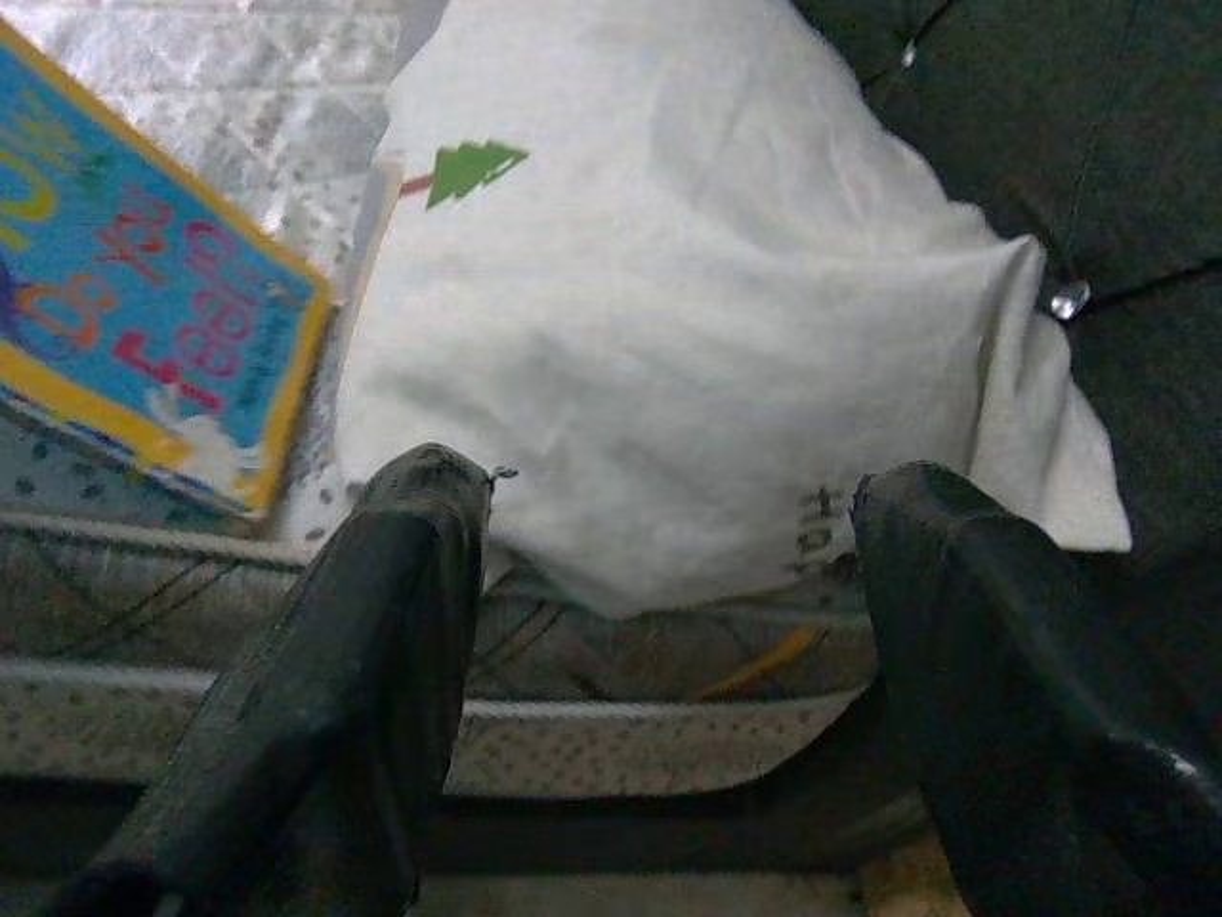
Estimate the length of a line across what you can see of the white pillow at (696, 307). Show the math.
Actual span ≈ 26.2 cm
Edges: (359, 307), (1032, 307)
Apparent span = 1032 − 359 = 673 px
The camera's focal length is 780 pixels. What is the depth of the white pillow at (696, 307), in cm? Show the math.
Distance = focal length × actual span ÷ apparent span = 780 × 26.2 ÷ 673 = 30.4 cm
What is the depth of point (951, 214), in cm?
34.3
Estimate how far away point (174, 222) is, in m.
0.338
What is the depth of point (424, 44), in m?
0.448
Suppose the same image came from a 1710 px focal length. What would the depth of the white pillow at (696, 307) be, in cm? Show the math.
Distance = focal length × actual span ÷ apparent span = 1710 × 26.2 ÷ 673 = 66.6 cm
